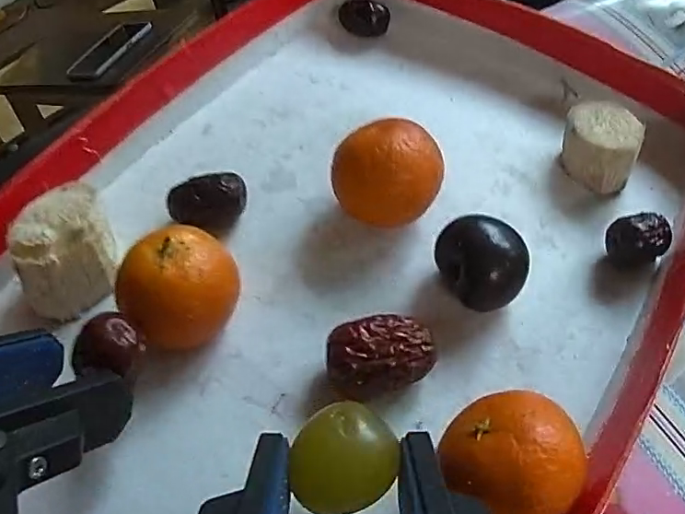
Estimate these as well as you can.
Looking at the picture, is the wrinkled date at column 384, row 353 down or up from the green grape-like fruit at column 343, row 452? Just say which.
Up
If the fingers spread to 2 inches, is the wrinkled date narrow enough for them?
Yep
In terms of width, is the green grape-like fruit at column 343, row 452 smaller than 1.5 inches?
Yep
